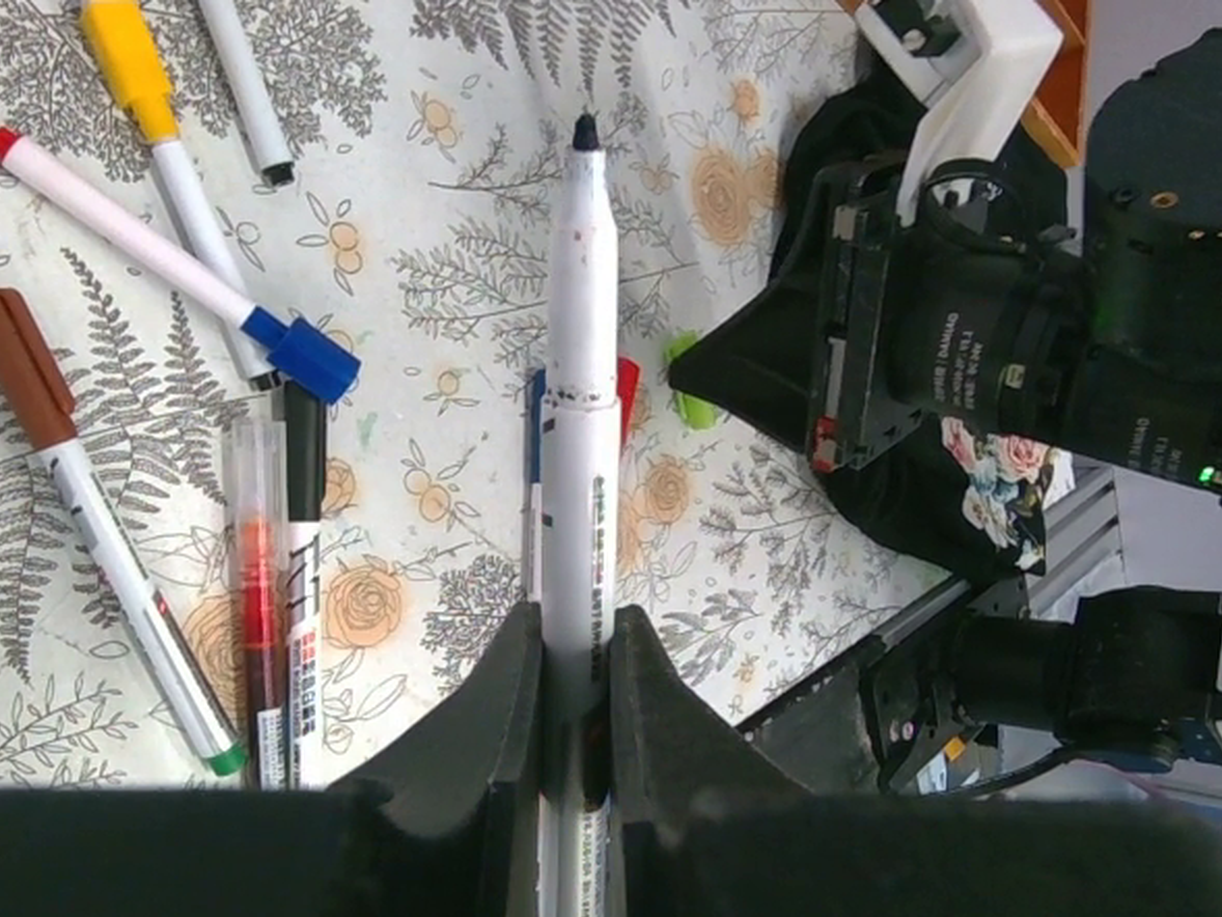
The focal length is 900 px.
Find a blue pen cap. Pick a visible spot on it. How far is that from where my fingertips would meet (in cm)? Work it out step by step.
Where the fingertips would meet: pixel (577, 623), depth ~ 14.9 cm
Blue pen cap: pixel (306, 353), depth ~ 25.2 cm
Ahead = object depth - fingertip depth = 25.2 - 14.9 = 10.3 cm
Right of the fingertips ~ -7.9 cm
Down from the fingertips ~ -6.3 cm
Distance = sqrt(ahead**2 + right**2 + down**2) = sqrt(10.3**2 + (-7.9)**2 + (-6.3)**2) = 14.4 cm
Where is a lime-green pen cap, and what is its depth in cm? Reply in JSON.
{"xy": [696, 409], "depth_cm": 38.7}
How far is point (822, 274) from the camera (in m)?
0.29
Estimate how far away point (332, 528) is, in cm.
28.0
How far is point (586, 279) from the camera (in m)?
0.10
